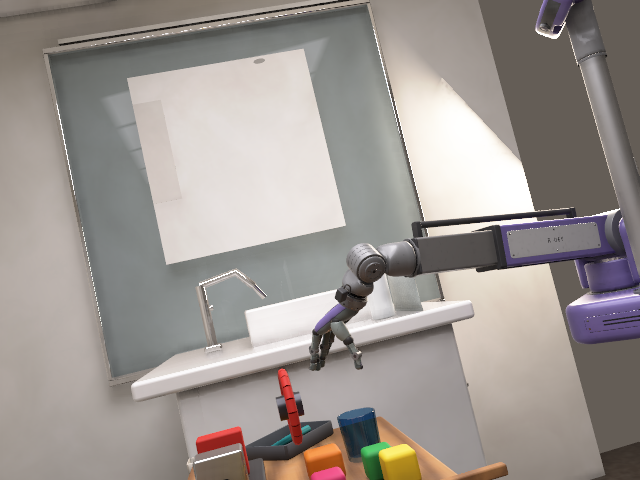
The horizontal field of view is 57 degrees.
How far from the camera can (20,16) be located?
2562mm

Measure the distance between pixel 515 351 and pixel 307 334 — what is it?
133.0 centimetres

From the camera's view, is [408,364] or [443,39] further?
[443,39]

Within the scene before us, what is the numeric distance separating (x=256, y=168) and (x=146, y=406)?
1.102 meters

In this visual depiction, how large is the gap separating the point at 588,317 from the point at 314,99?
65.83 inches

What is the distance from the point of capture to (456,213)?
2.721m

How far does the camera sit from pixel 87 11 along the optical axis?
2.604 m

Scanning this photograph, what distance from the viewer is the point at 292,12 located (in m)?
2.653

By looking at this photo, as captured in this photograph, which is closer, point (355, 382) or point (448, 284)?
point (355, 382)

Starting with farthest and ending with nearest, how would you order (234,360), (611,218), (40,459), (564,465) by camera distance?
(564,465)
(40,459)
(234,360)
(611,218)

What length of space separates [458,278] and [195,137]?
4.372 ft

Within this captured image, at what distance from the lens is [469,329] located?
2.664 meters

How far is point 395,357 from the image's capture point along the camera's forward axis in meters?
1.595

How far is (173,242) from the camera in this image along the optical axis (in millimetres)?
2452

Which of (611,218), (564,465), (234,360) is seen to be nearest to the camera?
(611,218)

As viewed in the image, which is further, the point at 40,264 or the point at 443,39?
the point at 443,39

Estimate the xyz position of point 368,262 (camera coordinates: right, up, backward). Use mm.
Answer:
(96, -45, -1164)

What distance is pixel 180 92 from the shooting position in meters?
2.531

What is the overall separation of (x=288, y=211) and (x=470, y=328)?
983 mm

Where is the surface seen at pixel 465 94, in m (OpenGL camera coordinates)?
(0.695, 0.695, -2.798)

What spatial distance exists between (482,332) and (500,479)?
2.127 ft

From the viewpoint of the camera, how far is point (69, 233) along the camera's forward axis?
8.143ft

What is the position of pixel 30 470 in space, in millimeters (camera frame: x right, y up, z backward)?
(-1163, -926, -2354)
